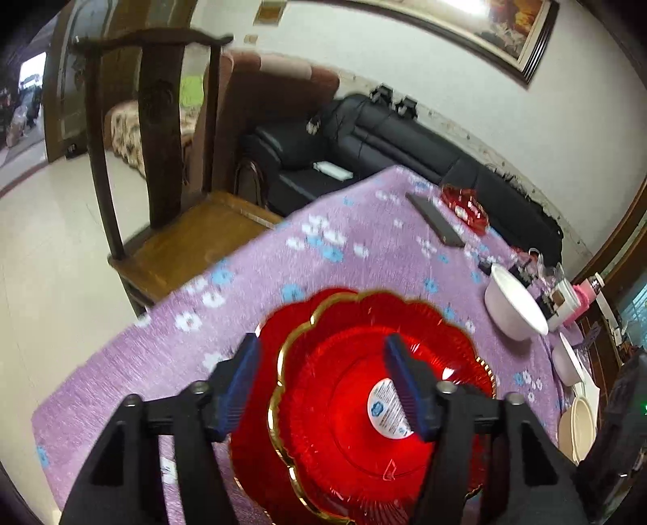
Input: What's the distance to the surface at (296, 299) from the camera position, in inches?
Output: 8.7in.
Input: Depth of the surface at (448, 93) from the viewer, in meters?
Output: 1.150m.
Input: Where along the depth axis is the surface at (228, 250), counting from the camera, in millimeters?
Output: 596mm.
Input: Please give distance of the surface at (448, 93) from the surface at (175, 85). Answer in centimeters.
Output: 157.0cm.
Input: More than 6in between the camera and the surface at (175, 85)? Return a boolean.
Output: True
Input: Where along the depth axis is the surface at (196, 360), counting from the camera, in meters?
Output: 0.153m.
